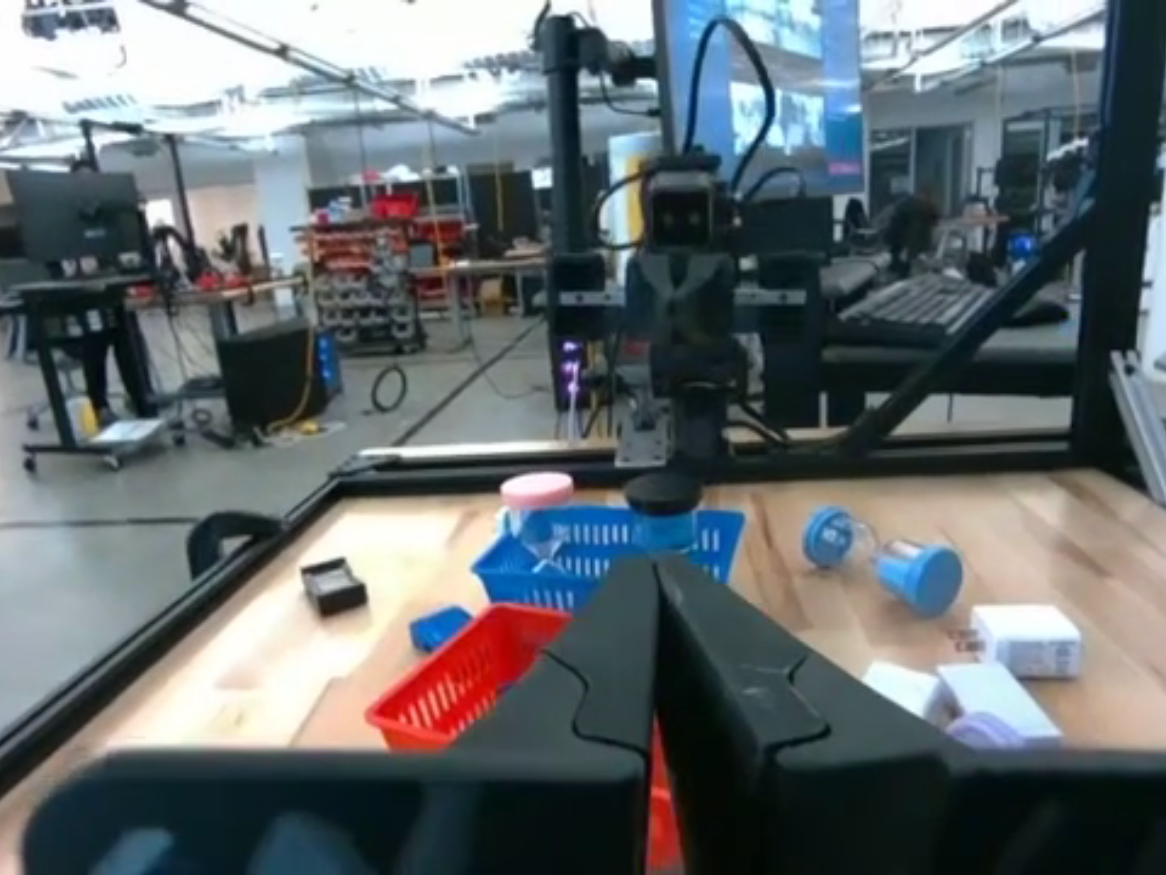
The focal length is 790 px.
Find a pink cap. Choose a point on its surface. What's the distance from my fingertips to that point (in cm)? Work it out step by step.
Where the fingertips would meet: at (653, 582), depth ≈ 11.0 cm
Pink cap: at (533, 489), depth ≈ 47.4 cm
Forward = object depth − fingertip depth = 47.4 − 11.0 = 36.4 cm
Right of the fingertips ≈ -3.9 cm
Down from the fingertips ≈ 0.8 cm
Total distance = √(forward² + right² + down²) = √(36.4² + (-3.9)² + 0.8²) = 36.6 cm
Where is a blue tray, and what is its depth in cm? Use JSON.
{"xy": [555, 586], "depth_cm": 45.9}
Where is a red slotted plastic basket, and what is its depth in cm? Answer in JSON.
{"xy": [445, 691], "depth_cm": 38.0}
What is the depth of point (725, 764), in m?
0.070
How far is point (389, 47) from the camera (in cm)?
470.7
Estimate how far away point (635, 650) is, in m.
0.074
